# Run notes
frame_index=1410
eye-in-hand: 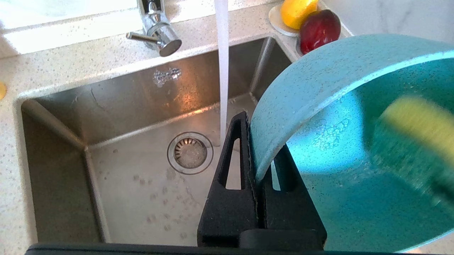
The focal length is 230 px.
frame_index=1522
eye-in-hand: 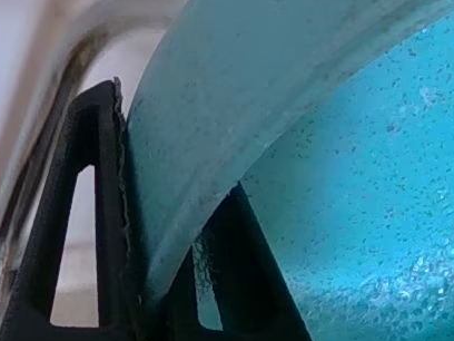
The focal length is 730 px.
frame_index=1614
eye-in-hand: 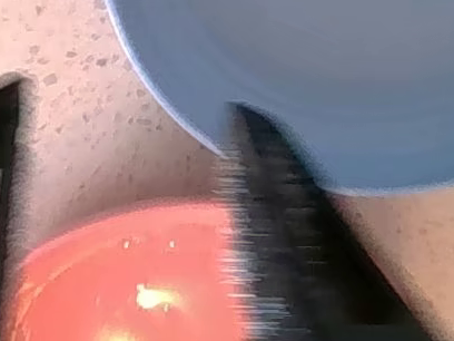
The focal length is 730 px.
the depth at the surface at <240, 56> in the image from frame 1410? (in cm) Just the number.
53.8
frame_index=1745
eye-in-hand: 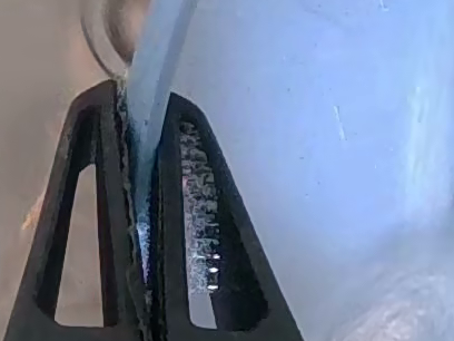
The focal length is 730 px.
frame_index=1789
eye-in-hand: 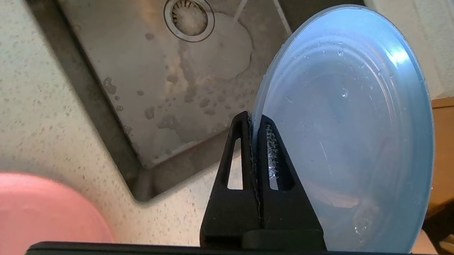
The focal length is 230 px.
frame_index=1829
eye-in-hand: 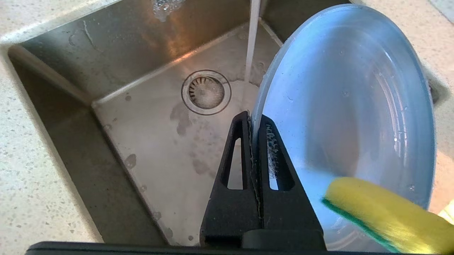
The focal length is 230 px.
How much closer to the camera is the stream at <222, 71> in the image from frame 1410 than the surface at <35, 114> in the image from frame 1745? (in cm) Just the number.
22.3
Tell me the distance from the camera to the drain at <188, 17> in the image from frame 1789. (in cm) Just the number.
52.8
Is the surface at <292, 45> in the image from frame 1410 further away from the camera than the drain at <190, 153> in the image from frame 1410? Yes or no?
no
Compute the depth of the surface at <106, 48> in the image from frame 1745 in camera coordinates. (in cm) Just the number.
52.0
